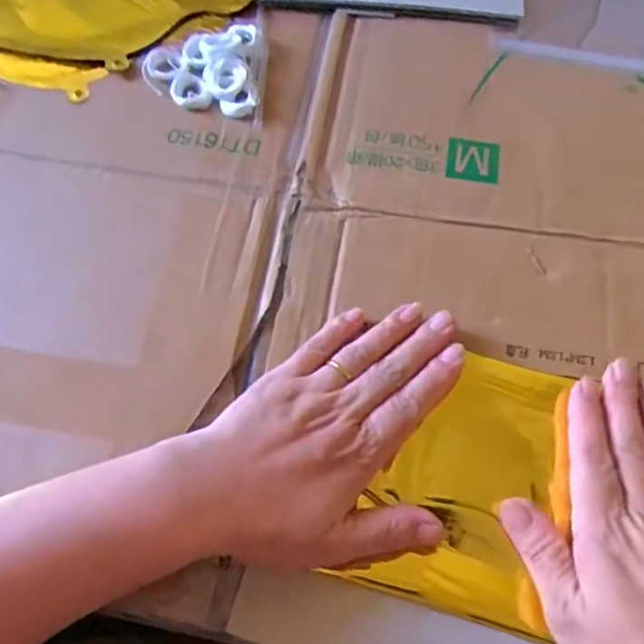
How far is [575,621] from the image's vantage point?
0.812ft

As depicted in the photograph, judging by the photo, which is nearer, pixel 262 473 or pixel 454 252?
pixel 262 473

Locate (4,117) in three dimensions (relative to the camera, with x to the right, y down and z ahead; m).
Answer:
(-0.224, -0.145, 0.417)

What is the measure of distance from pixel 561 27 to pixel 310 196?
256 millimetres

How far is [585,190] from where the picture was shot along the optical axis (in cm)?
37.2

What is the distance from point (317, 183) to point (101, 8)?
0.783ft

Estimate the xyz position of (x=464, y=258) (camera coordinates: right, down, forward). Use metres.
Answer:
(0.086, -0.038, 0.355)

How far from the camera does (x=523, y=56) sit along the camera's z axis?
42.8 cm

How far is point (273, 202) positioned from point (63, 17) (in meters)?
0.252

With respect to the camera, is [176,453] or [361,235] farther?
[361,235]

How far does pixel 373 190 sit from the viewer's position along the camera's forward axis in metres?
0.378

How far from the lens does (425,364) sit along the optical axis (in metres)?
0.310

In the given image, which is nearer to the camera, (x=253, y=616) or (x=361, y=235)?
(x=253, y=616)

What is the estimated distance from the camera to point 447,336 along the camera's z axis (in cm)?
32.1

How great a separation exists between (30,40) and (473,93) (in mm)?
339

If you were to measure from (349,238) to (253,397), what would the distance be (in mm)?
123

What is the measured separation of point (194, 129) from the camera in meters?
0.407

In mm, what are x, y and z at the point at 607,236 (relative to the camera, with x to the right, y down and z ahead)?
(172, -52, 357)

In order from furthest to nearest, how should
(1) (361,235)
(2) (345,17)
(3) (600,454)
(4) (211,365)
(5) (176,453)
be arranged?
(2) (345,17) > (1) (361,235) > (4) (211,365) > (3) (600,454) > (5) (176,453)

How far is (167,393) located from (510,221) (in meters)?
0.228

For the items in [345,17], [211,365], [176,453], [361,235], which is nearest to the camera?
[176,453]

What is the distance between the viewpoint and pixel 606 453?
11.24 inches

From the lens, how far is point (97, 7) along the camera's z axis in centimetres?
45.8
